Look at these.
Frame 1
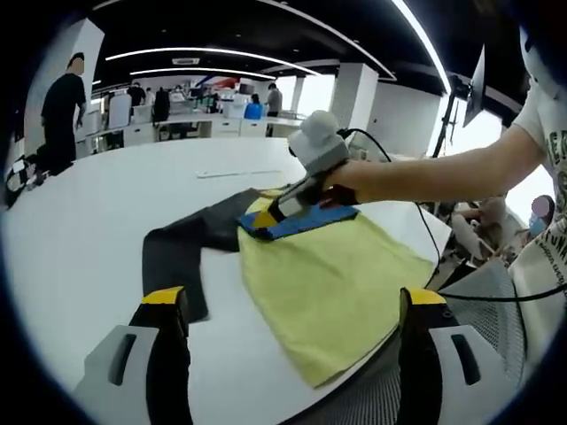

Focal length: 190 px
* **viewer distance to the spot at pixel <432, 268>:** 33 cm
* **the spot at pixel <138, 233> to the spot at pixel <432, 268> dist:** 63 cm
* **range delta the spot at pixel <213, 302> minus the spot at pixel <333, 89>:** -466 cm
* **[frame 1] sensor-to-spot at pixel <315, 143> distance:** 23 cm
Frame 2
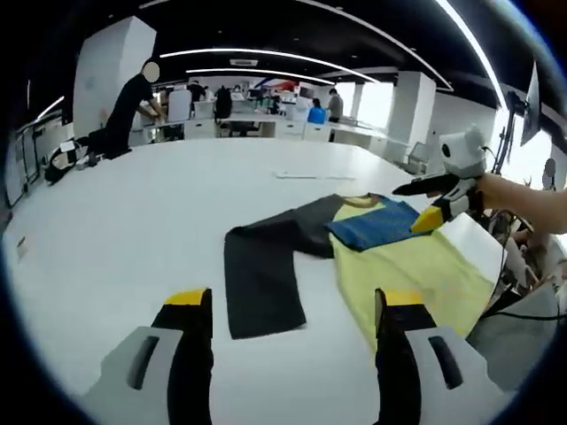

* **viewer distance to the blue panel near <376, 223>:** 38 cm
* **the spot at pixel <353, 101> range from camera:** 592 cm
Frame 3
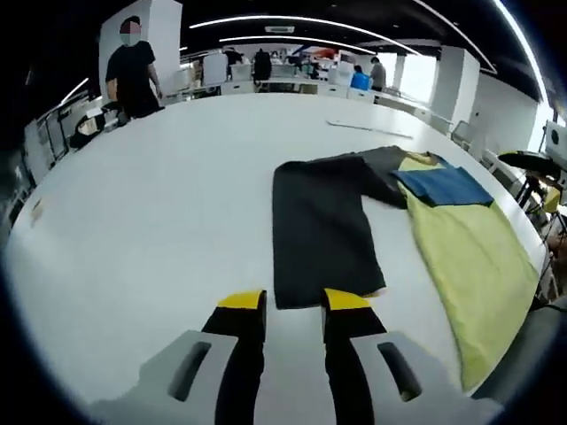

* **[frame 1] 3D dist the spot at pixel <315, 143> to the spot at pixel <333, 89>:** 605 cm
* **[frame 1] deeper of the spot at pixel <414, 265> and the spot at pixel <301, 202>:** the spot at pixel <414, 265>
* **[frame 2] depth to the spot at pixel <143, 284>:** 19 cm
